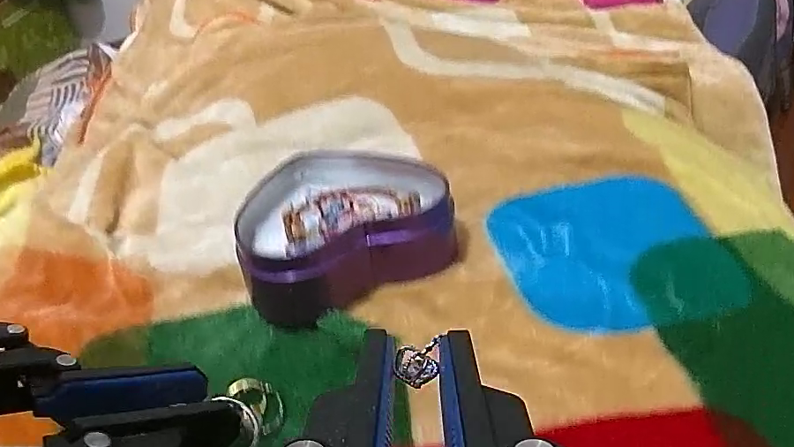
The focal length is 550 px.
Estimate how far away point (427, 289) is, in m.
0.236
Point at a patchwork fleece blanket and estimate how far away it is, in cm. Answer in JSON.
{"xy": [636, 282], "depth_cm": 21.8}
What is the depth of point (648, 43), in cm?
52.3
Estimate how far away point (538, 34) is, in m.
0.589
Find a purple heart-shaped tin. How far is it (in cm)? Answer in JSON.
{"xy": [313, 214], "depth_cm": 26.3}
